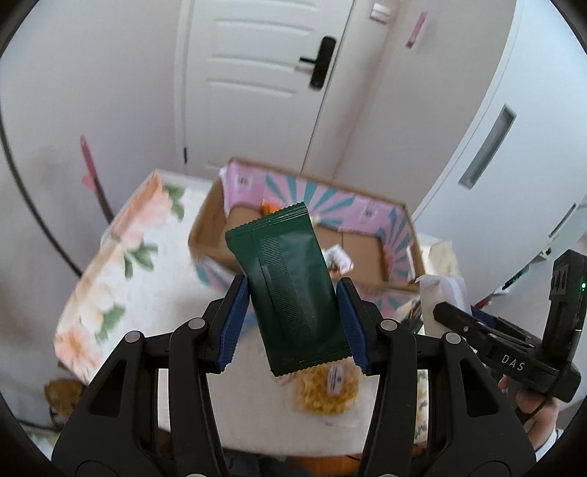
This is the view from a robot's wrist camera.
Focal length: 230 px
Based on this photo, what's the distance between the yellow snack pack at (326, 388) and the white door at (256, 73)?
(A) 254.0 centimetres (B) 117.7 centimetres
B

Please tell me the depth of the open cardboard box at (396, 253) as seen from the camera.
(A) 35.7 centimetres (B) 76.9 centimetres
A

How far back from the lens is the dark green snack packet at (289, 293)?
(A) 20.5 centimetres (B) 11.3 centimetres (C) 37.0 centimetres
B

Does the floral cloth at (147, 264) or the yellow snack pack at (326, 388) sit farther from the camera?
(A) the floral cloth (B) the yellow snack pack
A

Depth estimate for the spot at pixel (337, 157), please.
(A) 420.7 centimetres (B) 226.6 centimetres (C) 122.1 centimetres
C

